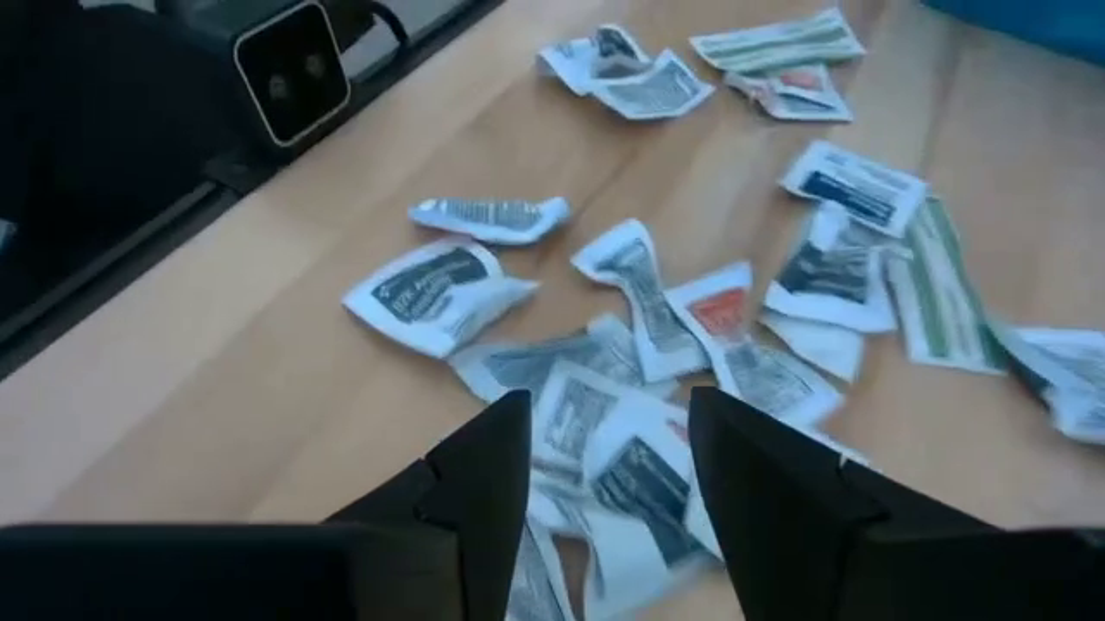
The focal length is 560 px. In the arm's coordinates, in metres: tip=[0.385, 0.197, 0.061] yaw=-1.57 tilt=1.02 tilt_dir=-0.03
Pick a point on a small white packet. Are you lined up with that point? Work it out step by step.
Small white packet: pixel (511, 223)
Going straight down, the gripper lands at: (585, 500)
Gap right in the picture ~ -0.024 m
Gap up in the picture ~ 0.100 m
Picture right, in the arm's axes = (cos(yaw), sin(yaw)) = (cos(-1.57), sin(-1.57)) = (0.001, -1.000)
Picture up, in the arm's axes = (-sin(yaw), cos(yaw)) = (1.000, 0.001)
Move = gap right * picture right + gap up * picture up = -0.024 * (0.001, -1.000) + 0.100 * (1.000, 0.001) = (0.100, 0.024) m
New position = tip + move = (0.385, 0.197) + (0.100, 0.024) = (0.485, 0.221) m
Distance to move = sqrt(0.100**2 + 0.024**2) = 0.103 m
Lined up (within 0.02 m)? 0.103 >= 0.02, so no
